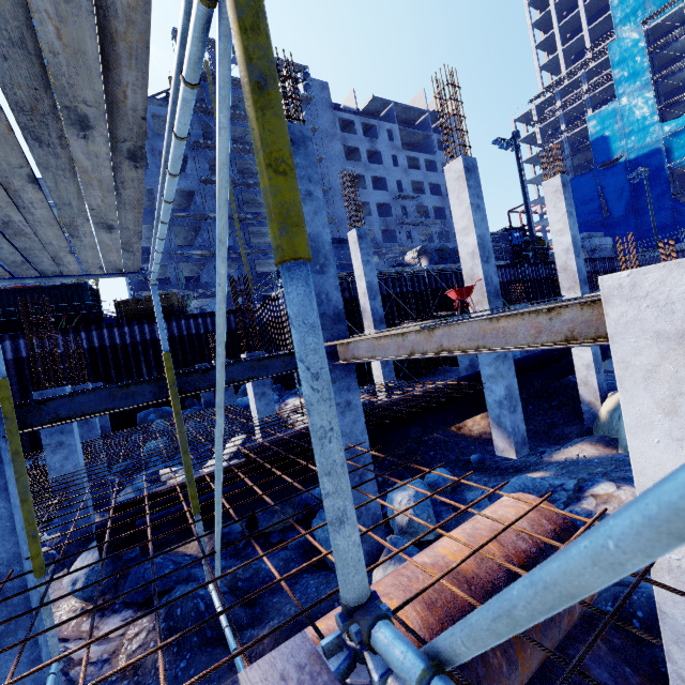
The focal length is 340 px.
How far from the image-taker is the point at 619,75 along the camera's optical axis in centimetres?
4966

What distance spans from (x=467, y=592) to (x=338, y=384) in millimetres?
3804

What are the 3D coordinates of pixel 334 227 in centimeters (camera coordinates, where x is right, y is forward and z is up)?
(-109, 4644, 1560)

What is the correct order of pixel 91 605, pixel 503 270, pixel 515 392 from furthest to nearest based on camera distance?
pixel 503 270
pixel 515 392
pixel 91 605

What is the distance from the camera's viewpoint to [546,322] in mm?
3162

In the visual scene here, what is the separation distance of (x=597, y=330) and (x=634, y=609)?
3622mm

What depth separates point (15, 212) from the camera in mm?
2352

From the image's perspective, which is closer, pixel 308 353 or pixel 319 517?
pixel 308 353

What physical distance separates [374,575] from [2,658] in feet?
16.7

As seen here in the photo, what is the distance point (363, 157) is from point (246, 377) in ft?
172

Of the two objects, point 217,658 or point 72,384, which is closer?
point 217,658

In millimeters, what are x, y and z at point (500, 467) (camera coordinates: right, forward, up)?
(4732, 10266, -3737)

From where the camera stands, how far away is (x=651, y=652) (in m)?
3.60

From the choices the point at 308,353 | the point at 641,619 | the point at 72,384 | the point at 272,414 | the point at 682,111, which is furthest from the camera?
the point at 682,111

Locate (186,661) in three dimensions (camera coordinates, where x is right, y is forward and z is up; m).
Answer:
(-2.46, 5.41, -5.04)

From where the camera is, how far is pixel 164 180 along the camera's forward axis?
2.19 m

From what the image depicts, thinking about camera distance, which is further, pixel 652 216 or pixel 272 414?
pixel 652 216

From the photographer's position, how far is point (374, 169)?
51.0 m

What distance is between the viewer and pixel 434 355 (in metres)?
4.20

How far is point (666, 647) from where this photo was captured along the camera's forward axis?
8.29 ft

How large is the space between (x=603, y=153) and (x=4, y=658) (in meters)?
73.3

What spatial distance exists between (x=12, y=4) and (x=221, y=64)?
0.70 metres

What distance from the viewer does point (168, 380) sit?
4.20 m
